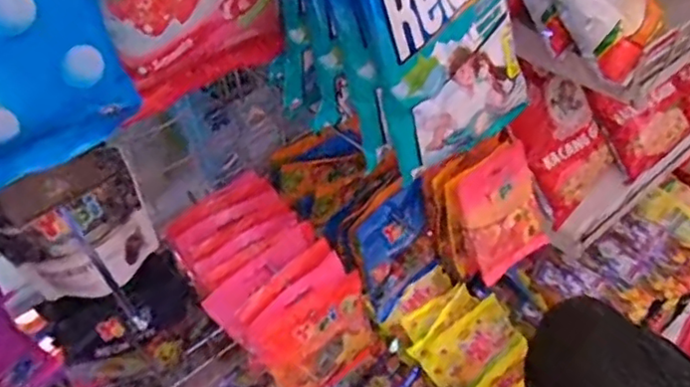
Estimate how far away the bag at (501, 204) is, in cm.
67.9
